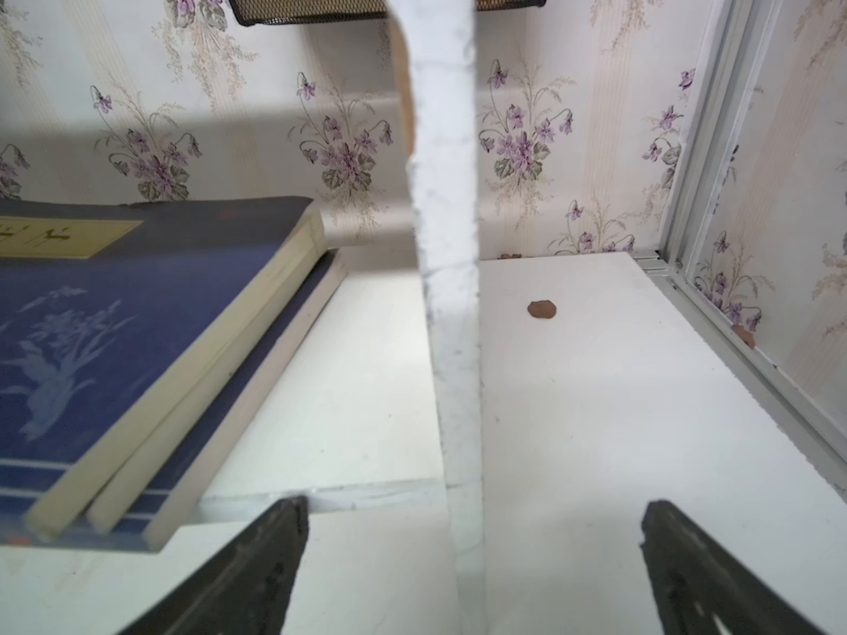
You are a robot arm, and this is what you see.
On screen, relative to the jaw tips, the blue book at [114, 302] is higher.
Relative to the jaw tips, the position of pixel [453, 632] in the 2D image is lower.
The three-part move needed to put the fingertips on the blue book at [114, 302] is 116 millimetres to the left, 39 millimetres up and 43 millimetres forward.
